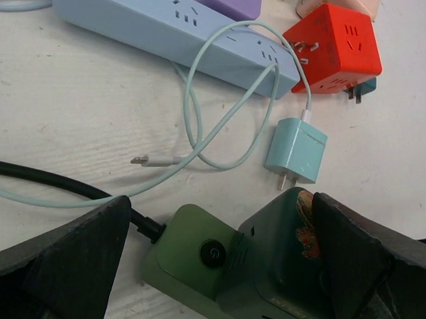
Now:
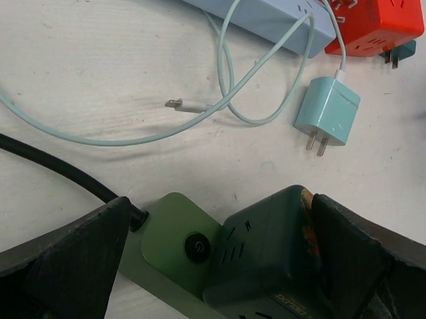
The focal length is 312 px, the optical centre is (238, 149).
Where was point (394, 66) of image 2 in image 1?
[358, 101]
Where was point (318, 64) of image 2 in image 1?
[285, 104]
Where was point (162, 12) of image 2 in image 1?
[128, 62]
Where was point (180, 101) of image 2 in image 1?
[146, 157]
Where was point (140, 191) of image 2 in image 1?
hidden
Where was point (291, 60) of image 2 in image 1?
[258, 101]
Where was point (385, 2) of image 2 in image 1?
[344, 47]
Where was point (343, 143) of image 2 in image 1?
[313, 181]
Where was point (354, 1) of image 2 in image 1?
[315, 44]
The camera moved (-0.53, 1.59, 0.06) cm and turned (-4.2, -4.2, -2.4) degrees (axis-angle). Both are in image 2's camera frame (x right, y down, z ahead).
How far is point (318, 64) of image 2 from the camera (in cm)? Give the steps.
Same point in image 1: (285, 104)
Lens distortion: small
Corrected for the turn = (285, 104) rotated by (4.2, 4.2, 2.4) degrees = (312, 82)
Shift in y = 82 - 64 = 18 px
Pixels from centre = 82 - 149 = -67 px
Depth = (focal length × move down - pixels from centre × move ahead) / shift = (312 × 1.59 - (-67) × 0.06) / 18 = (496.08 - (-4.02)) / 18 = 500.1 / 18 = 27.8 cm
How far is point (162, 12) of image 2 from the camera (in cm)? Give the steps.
Same point in image 1: (128, 62)
Lens distortion: small
Corrected for the turn = (128, 62) rotated by (4.2, 4.2, 2.4) degrees = (155, 35)
Shift in y = 35 - 12 = 23 px
Pixels from centre = 35 - 149 = -114 px
Depth = (focal length × move down - pixels from centre × move ahead) / shift = (312 × 1.59 - (-114) × 0.06) / 23 = (496.08 - (-6.84)) / 23 = 502.92 / 23 = 21.9 cm
